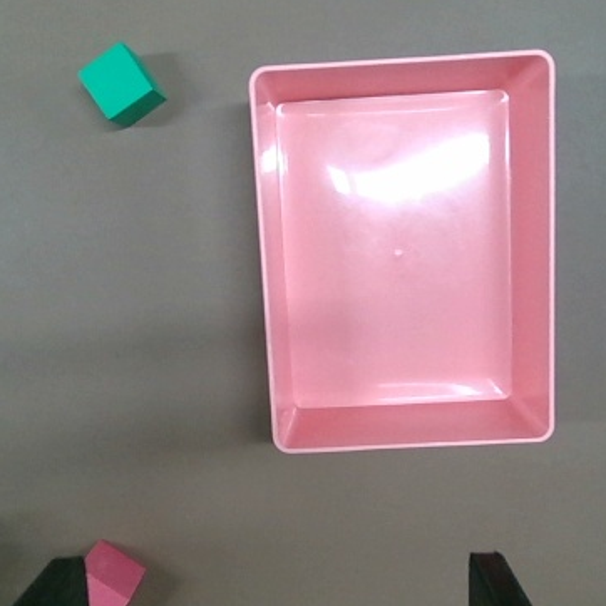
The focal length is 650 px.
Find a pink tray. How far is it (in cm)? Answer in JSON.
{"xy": [405, 169], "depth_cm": 61.5}
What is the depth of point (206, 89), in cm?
61.0
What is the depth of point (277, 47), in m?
0.602
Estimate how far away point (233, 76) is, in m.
0.607
